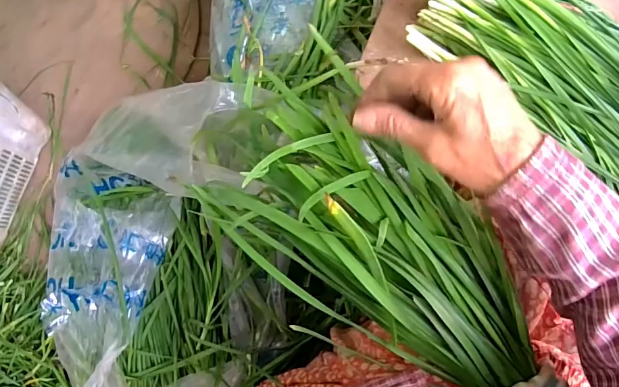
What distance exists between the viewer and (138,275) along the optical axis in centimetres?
59.3

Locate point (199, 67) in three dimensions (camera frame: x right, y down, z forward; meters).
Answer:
(-0.249, -0.287, 0.882)

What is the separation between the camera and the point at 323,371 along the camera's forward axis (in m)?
0.44

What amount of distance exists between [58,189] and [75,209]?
67mm

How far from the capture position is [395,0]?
0.45 metres

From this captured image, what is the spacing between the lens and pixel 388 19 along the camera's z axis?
0.45 metres

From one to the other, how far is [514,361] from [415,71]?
25.5 cm

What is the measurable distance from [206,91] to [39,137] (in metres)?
0.61

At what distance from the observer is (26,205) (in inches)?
32.72

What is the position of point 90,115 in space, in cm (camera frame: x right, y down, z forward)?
(-51.6, -19.8, 86.9)

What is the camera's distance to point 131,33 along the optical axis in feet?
3.05

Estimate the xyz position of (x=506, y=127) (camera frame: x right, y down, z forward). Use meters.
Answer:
(0.108, -0.040, 0.211)

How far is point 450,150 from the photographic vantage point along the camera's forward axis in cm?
22.4

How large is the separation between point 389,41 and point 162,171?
0.32 metres

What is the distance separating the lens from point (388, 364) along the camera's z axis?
0.37m

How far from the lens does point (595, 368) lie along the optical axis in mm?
237
